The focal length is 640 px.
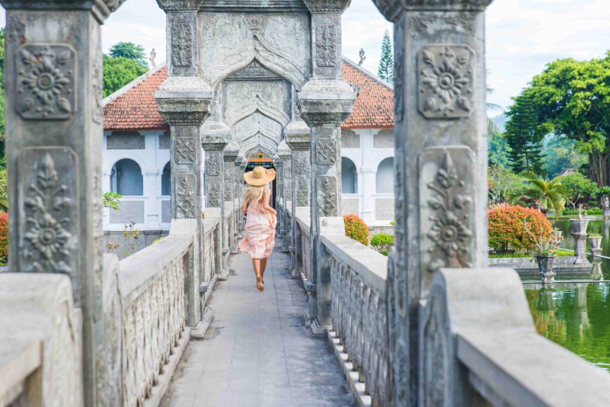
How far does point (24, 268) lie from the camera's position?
2.89m

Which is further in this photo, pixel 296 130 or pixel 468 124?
pixel 296 130

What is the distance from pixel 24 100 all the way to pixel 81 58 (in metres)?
0.32

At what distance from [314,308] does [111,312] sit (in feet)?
13.8

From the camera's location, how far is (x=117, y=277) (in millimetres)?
3311

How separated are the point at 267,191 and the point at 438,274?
7.25 m

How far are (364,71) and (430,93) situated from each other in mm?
24378

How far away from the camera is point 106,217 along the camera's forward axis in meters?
23.5

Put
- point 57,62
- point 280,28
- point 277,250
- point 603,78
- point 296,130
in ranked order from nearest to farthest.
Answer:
point 57,62, point 280,28, point 296,130, point 277,250, point 603,78

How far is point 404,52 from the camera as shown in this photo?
300cm

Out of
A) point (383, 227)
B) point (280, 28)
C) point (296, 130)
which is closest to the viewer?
point (280, 28)

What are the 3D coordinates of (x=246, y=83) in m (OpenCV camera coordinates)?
(-1.26, -2.58, 13.80)

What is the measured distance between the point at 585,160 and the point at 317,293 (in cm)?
7734

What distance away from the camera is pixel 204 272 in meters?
8.46

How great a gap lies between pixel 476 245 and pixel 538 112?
49802 millimetres

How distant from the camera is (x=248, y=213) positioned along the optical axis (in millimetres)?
9773

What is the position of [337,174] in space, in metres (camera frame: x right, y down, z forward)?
(0.40, -0.35, 7.86)

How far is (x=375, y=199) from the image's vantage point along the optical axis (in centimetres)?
2519

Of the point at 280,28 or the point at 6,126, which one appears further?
the point at 280,28

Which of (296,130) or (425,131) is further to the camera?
(296,130)

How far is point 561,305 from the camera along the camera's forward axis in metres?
12.1

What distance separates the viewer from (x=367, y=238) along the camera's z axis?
15.1m

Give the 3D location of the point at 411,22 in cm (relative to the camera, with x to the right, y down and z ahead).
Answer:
(50, -84, 300)
